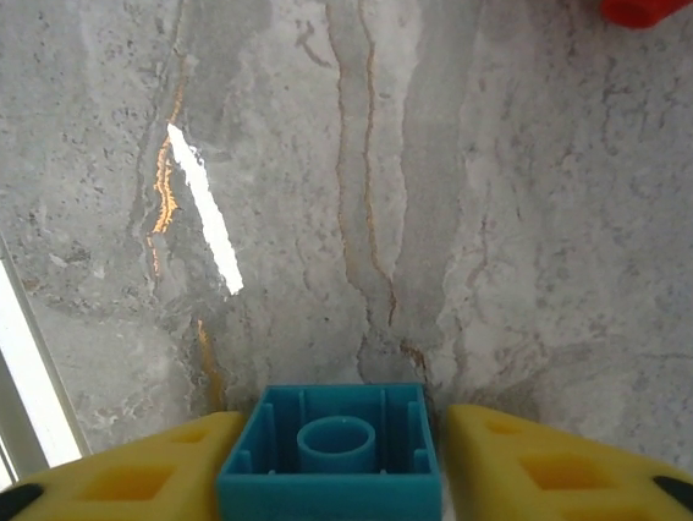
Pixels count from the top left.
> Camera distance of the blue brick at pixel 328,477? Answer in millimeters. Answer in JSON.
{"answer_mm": 68}
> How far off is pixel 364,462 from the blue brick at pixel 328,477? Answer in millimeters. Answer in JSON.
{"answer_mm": 12}
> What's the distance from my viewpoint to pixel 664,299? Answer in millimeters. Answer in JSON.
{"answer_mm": 89}
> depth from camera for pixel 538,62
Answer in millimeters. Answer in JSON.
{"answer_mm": 84}
